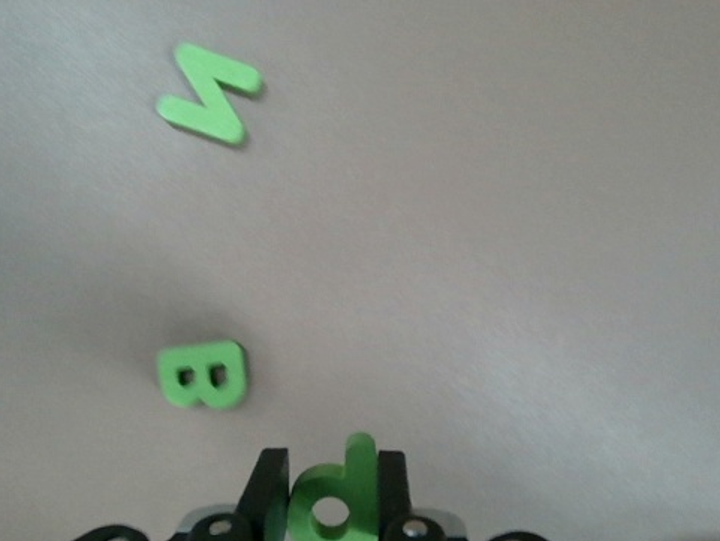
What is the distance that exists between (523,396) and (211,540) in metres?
0.169

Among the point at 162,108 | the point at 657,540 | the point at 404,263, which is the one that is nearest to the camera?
the point at 162,108

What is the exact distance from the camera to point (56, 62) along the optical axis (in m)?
0.217

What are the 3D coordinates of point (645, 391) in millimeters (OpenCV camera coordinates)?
(129, 55, 257)

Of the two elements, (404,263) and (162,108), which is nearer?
(162,108)

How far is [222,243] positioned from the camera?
0.228 meters

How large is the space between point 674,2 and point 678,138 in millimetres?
59

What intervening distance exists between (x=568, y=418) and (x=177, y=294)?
0.570 ft

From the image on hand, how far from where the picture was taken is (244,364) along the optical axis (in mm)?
225

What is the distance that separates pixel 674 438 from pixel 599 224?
4.14 inches

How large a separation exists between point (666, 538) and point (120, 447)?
0.244 meters

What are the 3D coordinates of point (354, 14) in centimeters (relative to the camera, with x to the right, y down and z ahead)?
(-0.2, -10.2, 23.2)

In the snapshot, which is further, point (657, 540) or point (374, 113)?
point (657, 540)

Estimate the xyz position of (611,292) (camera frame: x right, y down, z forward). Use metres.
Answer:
(0.111, 0.010, 0.253)

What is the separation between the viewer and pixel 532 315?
0.813 ft

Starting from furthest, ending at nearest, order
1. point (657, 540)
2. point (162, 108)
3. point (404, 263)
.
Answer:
point (657, 540)
point (404, 263)
point (162, 108)

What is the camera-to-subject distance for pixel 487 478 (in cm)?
24.7

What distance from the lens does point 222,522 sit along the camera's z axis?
11.9 cm

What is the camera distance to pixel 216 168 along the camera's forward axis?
0.227 metres

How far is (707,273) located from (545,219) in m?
0.083

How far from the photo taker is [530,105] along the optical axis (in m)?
0.244

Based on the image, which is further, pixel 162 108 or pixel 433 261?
pixel 433 261

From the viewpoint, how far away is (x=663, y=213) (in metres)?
0.256
